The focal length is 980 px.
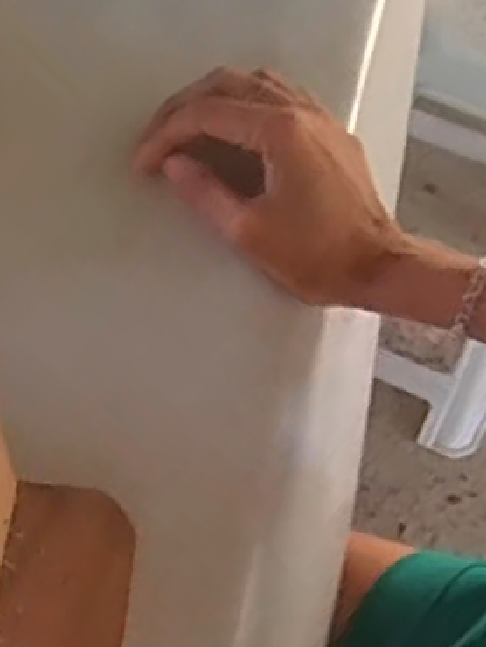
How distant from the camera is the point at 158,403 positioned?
43.1 cm

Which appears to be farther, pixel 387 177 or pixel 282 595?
pixel 387 177

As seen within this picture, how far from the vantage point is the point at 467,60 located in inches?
36.17

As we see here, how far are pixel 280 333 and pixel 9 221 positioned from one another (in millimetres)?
142

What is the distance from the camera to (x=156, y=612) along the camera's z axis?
36.9 cm

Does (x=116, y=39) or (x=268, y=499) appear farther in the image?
(x=116, y=39)

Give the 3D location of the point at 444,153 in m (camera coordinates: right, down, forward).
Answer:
(0.278, -0.234, 1.441)

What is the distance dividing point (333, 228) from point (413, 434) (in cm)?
90.4

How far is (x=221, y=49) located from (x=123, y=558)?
29.0 cm

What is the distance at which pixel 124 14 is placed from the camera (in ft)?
1.757

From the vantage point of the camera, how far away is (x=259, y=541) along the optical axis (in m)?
0.412

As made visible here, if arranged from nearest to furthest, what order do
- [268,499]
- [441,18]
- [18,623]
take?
[18,623]
[268,499]
[441,18]

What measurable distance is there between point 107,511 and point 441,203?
116.0 centimetres

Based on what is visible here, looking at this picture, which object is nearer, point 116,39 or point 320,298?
point 320,298

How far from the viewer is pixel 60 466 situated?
398 mm

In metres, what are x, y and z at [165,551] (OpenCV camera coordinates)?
(-0.031, 0.091, 0.384)

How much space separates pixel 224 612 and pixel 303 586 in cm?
8.0

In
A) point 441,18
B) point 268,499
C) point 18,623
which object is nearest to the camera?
point 18,623

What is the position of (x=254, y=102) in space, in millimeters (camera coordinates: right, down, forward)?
(4, -99, 460)

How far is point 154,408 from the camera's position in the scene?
0.429 m

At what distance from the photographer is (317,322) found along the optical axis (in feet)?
1.511

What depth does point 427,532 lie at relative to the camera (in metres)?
1.242
